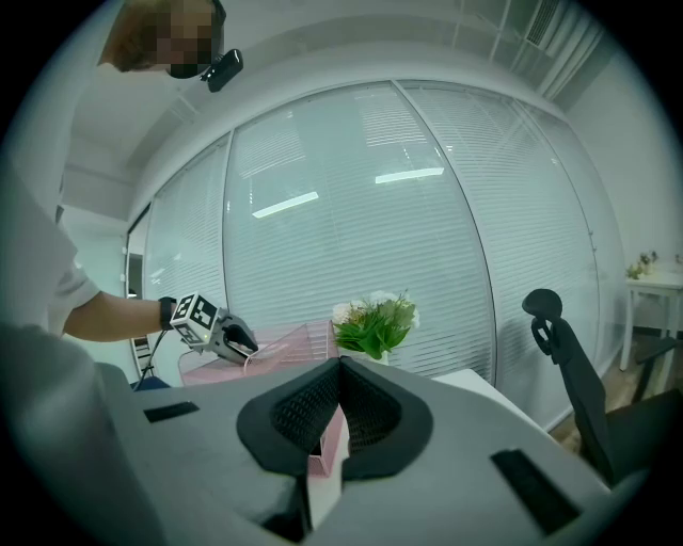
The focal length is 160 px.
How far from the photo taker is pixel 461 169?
0.520m

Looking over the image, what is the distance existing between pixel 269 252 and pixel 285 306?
0.748 feet

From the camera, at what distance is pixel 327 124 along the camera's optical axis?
0.647 m

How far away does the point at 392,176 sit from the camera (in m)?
0.564

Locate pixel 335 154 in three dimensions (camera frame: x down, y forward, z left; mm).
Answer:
(-527, 615, 29)

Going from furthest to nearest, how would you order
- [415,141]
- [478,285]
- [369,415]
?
[415,141] > [478,285] > [369,415]

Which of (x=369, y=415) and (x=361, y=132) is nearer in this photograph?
(x=369, y=415)

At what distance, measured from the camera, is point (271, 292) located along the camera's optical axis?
23.47 inches

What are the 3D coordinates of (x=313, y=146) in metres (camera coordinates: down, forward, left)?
(-0.600, 0.640, 0.137)

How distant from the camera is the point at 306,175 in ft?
2.049

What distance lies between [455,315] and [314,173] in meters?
0.779

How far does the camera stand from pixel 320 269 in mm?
572

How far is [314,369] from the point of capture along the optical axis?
0.305 ft

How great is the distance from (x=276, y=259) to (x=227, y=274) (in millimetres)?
272

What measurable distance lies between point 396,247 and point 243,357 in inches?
21.51

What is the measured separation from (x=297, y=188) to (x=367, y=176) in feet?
0.971

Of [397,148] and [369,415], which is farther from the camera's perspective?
[397,148]

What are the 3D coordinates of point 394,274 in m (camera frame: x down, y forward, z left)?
(0.004, 0.530, -0.176)

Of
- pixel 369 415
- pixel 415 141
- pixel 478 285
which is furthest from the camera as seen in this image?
pixel 415 141

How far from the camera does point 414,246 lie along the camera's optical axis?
1.729ft

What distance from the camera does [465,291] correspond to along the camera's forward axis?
48.2cm

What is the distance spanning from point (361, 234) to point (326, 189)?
0.242 m

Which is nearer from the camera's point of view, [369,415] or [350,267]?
[369,415]
